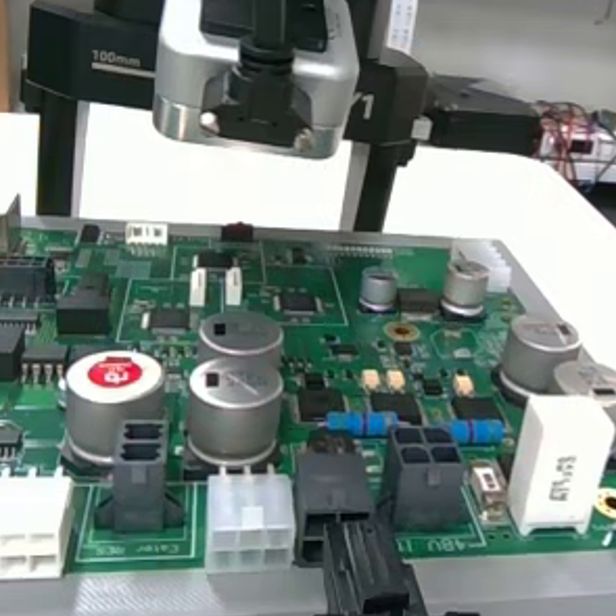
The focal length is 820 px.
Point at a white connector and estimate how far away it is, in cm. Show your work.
Position in the image: (247, 523)
Endpoints: (250, 475), (250, 569)
Apparent span = 569 - 475 = 94 px
Physical span ≈ 1.6 cm
Depth = focal length * physical span / apparent span = 820 * 1.6 / 94 = 14.0 cm
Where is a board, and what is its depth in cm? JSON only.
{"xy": [445, 324], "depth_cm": 23.1}
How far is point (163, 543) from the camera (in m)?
0.141
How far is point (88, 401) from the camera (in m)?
0.153
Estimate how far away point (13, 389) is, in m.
0.180
